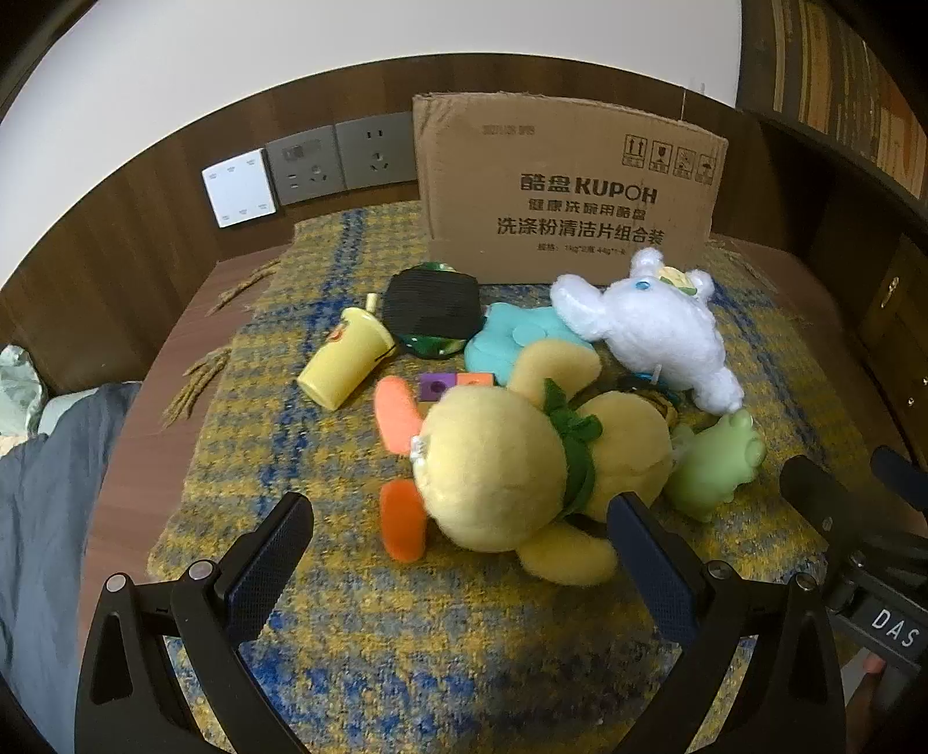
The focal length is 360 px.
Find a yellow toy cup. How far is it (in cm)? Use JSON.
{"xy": [359, 344], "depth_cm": 19.9}
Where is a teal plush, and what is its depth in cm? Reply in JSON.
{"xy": [510, 328], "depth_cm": 21.1}
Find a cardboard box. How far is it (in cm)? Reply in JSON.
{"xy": [533, 189], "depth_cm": 20.9}
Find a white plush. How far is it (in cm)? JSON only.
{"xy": [649, 323], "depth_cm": 16.7}
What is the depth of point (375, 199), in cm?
36.4
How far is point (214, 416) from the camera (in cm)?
20.5
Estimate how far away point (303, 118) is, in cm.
27.2
